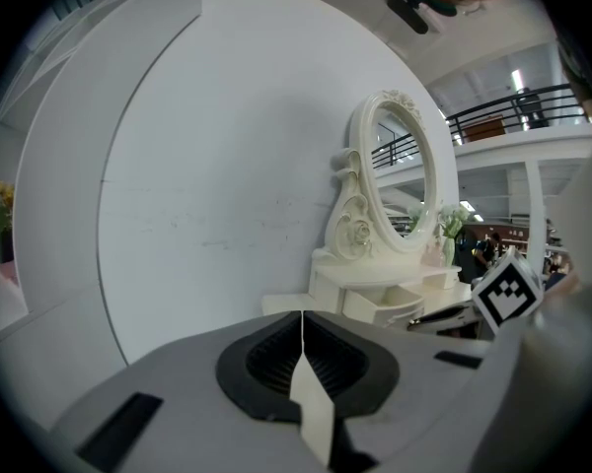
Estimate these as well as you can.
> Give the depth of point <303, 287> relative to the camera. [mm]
413
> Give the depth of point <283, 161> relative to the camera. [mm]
373
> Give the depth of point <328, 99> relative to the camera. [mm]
393
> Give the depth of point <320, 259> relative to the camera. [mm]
372
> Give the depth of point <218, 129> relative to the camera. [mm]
310
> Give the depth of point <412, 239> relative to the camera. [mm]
494
